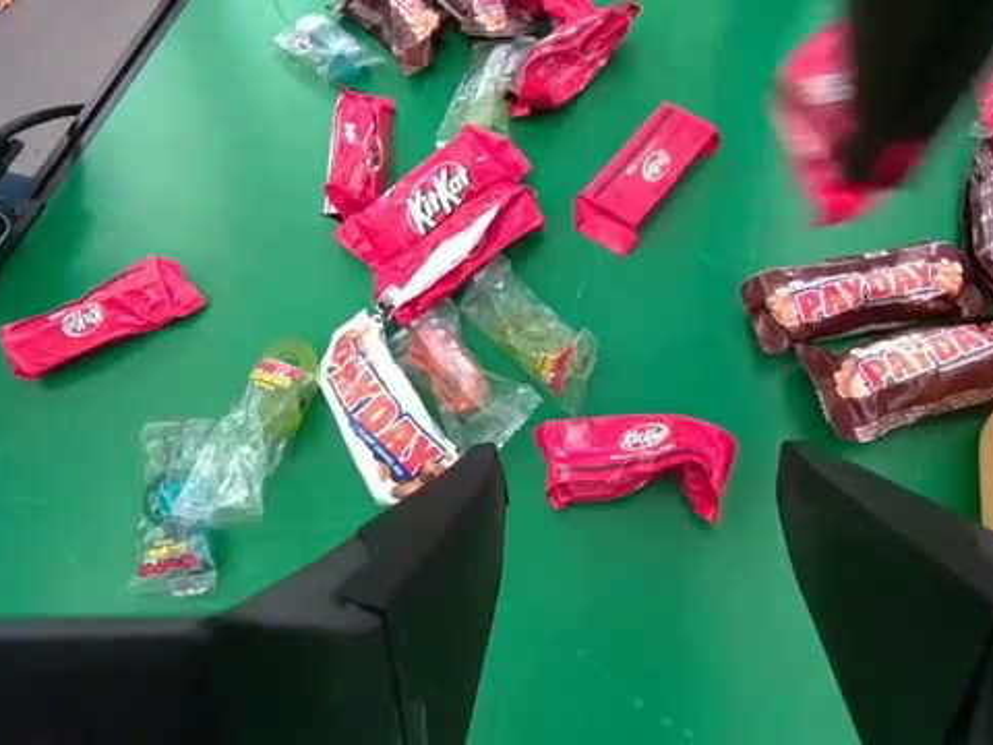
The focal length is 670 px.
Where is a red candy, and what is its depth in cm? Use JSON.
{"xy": [636, 456], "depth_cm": 25.5}
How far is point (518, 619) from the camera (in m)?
0.252
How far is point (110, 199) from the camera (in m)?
0.358
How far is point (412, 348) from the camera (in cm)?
28.8
